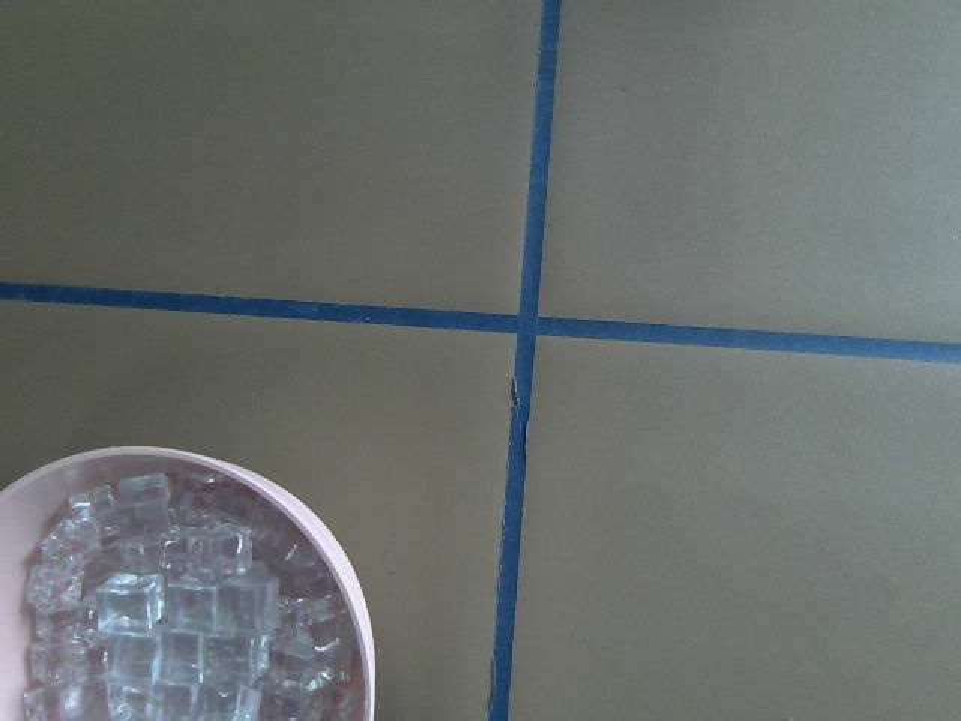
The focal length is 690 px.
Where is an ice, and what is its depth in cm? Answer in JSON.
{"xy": [128, 600], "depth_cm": 32.7}
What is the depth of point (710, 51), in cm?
37.8
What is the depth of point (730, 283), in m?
0.374
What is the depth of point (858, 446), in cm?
36.7
